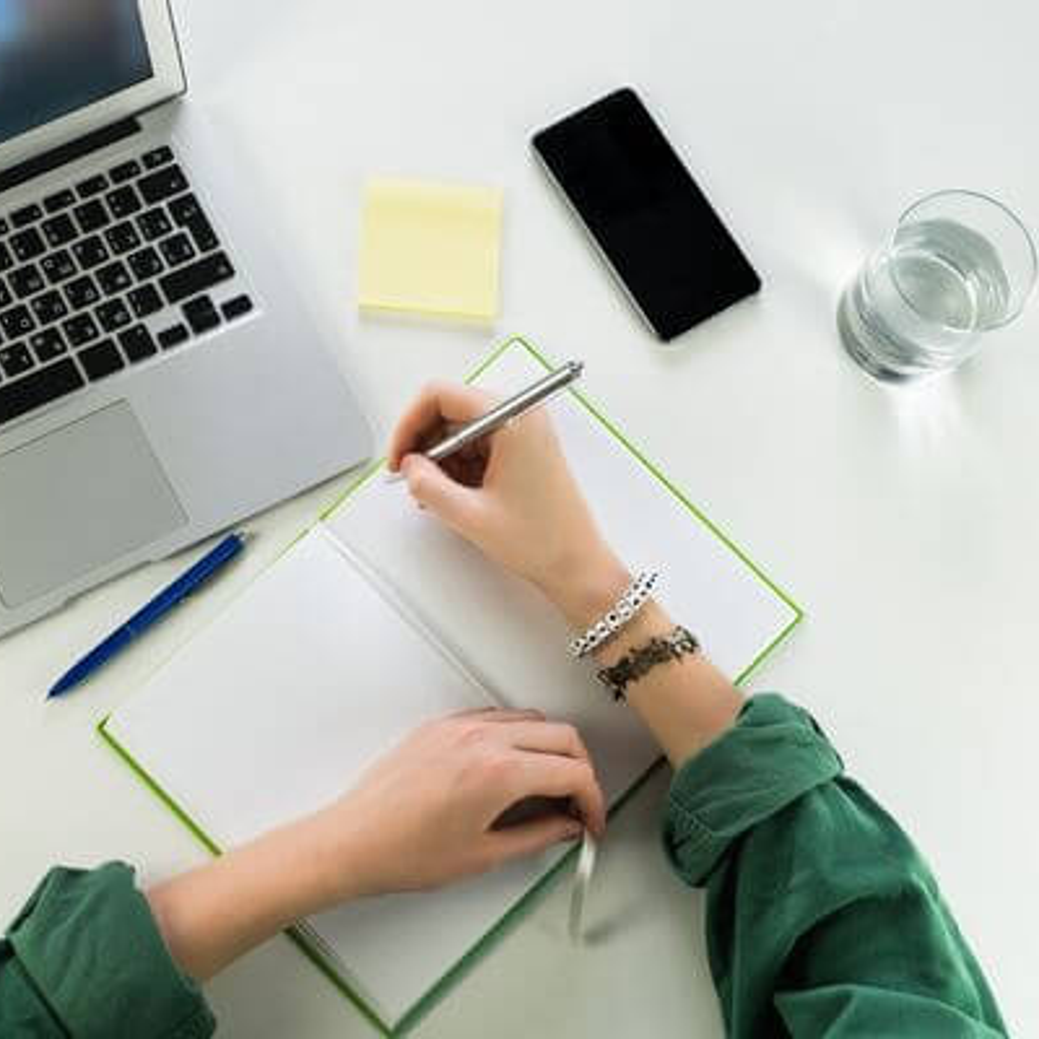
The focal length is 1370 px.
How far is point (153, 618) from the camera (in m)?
0.80
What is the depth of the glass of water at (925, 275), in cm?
86.7
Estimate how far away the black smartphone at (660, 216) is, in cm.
87.9
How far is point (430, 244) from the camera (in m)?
0.87
